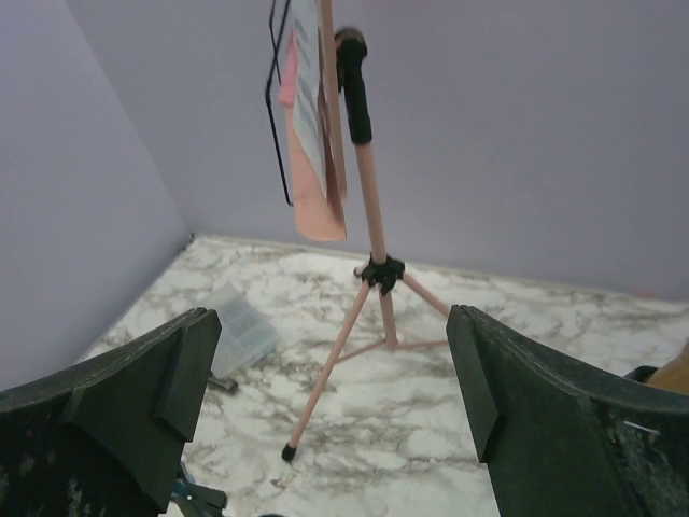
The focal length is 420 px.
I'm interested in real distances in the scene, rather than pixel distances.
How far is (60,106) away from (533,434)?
3.290 feet

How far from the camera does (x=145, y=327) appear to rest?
2.981ft

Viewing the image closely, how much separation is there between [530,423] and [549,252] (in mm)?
788

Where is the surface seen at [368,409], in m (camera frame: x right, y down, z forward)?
(0.034, 0.243, 0.691)

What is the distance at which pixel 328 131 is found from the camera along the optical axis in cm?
27.3

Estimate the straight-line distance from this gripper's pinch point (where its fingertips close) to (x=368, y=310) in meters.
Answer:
0.707

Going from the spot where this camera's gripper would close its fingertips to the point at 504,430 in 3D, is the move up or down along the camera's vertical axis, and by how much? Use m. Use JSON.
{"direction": "down", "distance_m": 0.020}

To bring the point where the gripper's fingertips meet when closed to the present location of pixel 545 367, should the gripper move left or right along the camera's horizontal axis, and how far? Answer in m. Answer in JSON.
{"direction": "right", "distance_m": 0.047}

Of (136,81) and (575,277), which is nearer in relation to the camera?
(575,277)

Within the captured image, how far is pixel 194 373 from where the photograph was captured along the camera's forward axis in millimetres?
127

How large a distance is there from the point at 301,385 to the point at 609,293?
23.50 inches

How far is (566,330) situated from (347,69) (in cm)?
59.4

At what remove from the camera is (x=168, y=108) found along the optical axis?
2.966ft

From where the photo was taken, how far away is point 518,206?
29.56 inches

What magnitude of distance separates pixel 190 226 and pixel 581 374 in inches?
47.16

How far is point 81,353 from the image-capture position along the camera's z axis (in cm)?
92.4

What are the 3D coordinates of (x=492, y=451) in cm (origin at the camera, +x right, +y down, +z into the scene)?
(3.7, 4.9, 10.8)

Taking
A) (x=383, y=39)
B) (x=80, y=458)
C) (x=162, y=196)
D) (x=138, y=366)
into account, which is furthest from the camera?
(x=162, y=196)

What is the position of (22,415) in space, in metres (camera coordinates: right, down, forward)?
(-0.048, 0.023, 0.062)

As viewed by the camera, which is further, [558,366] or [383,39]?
[383,39]

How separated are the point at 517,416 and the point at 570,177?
0.695 m

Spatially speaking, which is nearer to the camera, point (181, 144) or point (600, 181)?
point (600, 181)

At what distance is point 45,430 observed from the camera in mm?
66

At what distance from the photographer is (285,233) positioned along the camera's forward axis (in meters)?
1.041

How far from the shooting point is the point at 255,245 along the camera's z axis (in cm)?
107.3

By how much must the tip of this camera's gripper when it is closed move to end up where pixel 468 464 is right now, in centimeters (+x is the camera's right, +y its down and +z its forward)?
(18.0, 27.2, 45.3)

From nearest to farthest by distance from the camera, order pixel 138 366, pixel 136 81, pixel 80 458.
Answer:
pixel 80 458 < pixel 138 366 < pixel 136 81
